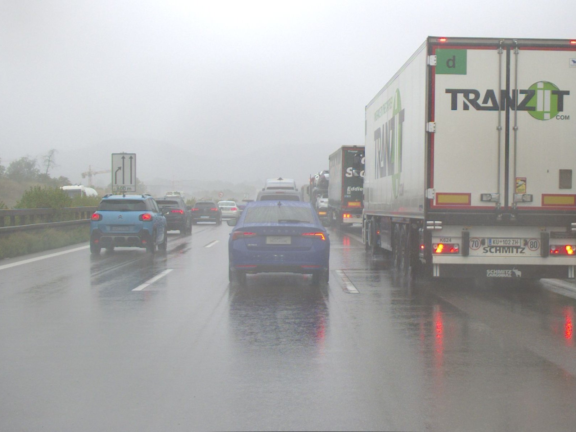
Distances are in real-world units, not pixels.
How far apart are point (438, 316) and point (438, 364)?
75cm

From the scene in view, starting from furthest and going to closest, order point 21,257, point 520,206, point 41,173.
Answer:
point 41,173 → point 21,257 → point 520,206

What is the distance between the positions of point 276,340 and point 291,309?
1.90 feet

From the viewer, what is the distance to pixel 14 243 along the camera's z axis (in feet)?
99.6

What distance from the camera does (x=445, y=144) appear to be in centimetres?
1936

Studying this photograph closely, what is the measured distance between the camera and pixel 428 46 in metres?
19.4

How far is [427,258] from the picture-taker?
63.7 ft

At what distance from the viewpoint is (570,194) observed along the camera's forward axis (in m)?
19.3

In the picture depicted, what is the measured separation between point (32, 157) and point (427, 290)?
1850 inches

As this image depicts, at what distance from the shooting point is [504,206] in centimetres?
1934

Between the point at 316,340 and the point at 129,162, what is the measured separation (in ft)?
148

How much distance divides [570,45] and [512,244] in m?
3.23

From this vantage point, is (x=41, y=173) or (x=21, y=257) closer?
(x=21, y=257)

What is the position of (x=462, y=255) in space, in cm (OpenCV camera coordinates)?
(274, 61, 1940)

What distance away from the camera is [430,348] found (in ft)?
63.6

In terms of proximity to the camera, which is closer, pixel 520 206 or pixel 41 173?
pixel 520 206

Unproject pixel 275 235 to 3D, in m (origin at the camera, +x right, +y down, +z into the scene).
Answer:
(-0.20, 0.32, 20.45)

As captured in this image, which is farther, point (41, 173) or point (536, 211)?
point (41, 173)

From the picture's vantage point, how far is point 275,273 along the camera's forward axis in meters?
20.5

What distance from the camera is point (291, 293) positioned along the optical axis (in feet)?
66.8

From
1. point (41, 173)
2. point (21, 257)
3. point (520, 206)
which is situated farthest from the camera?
point (41, 173)

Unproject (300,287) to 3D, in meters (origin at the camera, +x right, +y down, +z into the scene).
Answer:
(0.21, 1.17, 20.38)

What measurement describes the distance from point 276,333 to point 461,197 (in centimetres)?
382
